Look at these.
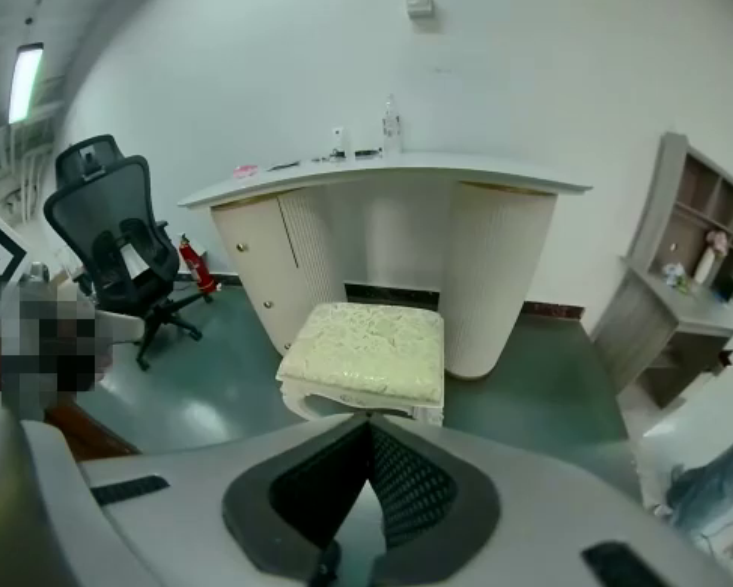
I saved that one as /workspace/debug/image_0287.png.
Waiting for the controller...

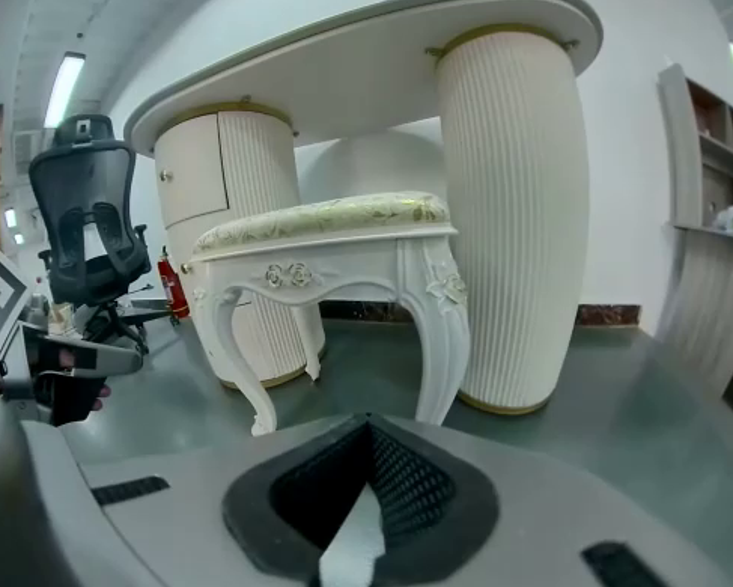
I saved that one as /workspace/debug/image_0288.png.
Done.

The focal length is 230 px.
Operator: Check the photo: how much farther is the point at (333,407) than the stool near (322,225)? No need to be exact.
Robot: About 320 millimetres
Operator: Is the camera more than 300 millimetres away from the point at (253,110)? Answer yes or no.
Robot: Yes
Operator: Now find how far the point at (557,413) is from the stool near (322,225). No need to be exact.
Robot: About 633 millimetres
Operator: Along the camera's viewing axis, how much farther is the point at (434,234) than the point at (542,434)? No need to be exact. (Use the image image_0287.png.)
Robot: About 373 millimetres
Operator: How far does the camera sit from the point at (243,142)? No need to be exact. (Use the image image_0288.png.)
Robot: About 420 millimetres
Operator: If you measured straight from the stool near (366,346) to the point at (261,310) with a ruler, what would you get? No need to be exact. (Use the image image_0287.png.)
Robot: About 500 millimetres
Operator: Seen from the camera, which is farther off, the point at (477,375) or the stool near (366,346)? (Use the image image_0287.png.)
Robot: The point at (477,375)
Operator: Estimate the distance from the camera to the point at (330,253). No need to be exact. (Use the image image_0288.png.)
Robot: About 216 millimetres
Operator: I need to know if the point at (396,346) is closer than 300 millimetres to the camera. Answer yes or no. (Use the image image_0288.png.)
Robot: No
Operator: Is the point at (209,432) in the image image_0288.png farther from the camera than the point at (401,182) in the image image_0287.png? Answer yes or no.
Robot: No
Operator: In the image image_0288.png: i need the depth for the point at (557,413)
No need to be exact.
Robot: About 402 millimetres
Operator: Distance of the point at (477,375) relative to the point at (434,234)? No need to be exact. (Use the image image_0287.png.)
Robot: About 642 millimetres
